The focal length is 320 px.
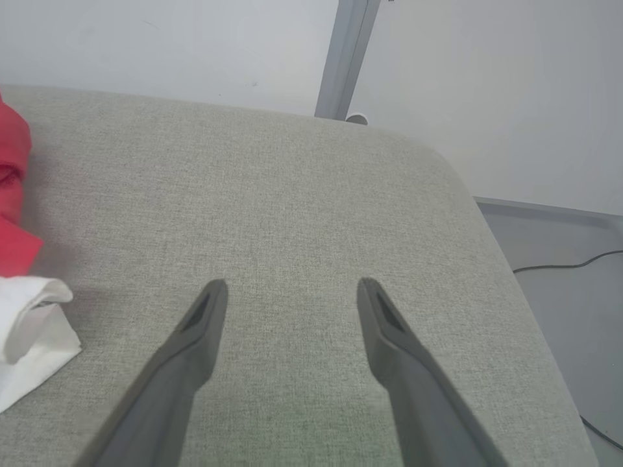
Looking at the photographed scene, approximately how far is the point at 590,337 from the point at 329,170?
2.674ft

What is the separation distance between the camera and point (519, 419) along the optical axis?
203mm

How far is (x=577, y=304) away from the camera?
805 mm

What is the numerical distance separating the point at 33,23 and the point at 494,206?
42.04 inches

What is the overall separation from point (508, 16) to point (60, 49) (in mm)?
680

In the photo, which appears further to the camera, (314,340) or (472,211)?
(472,211)

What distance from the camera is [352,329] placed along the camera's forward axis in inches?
8.11

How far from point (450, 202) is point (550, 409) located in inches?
7.30

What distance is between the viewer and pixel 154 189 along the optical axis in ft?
0.768

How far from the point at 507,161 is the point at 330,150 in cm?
60.9

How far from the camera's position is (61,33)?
39.9 cm

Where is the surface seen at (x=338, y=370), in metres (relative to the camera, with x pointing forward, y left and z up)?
(0.187, -0.015, -0.080)

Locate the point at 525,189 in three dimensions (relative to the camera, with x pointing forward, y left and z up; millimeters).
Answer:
(839, -536, 110)

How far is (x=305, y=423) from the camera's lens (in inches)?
6.52

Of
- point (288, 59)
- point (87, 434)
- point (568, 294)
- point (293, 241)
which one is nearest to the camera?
point (87, 434)

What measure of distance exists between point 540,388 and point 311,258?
17.6 centimetres

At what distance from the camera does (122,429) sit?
0.177 ft

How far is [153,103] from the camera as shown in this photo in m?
0.313

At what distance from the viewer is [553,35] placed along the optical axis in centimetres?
55.0

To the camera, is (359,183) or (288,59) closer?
(359,183)

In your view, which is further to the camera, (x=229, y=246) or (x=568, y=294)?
(x=568, y=294)

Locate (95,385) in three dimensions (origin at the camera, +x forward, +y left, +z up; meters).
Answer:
(0.150, 0.108, -0.076)

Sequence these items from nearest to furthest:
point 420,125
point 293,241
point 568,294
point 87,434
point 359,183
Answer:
point 87,434
point 293,241
point 359,183
point 420,125
point 568,294
